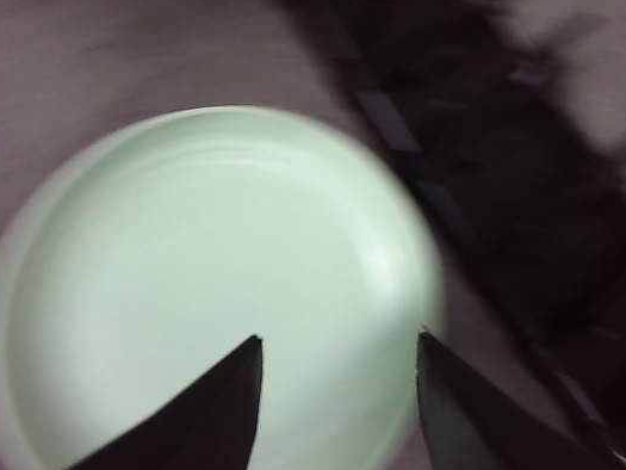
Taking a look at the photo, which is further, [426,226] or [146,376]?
[426,226]

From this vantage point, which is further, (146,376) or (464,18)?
(464,18)

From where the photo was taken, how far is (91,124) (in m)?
0.294

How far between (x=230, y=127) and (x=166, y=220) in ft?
0.194

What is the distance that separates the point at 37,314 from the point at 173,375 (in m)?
0.072

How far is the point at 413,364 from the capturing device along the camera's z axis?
29.3 cm

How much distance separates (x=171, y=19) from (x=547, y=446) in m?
0.305

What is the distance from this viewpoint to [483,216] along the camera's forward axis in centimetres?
29.9

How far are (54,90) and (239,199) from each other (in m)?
0.114

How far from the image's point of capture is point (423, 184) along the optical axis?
0.307 metres

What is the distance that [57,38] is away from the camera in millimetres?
300

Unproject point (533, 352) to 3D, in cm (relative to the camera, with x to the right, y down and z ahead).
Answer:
(12.6, 6.7, 30.5)

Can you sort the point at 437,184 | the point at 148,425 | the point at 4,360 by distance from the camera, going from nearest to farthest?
the point at 148,425
the point at 4,360
the point at 437,184

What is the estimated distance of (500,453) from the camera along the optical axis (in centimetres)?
7.4

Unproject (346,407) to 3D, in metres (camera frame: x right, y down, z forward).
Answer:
(0.018, 0.091, 0.285)

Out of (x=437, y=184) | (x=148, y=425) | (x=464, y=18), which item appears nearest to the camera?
(x=148, y=425)

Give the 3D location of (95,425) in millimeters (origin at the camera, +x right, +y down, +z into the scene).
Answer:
(-104, 91, 266)

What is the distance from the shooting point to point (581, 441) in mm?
309

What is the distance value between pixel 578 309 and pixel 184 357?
222 mm

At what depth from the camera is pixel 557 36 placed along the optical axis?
13.94 inches

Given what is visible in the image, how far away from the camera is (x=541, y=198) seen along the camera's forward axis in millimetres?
307

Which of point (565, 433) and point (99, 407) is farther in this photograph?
point (565, 433)

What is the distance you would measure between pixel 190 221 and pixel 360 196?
0.093 m
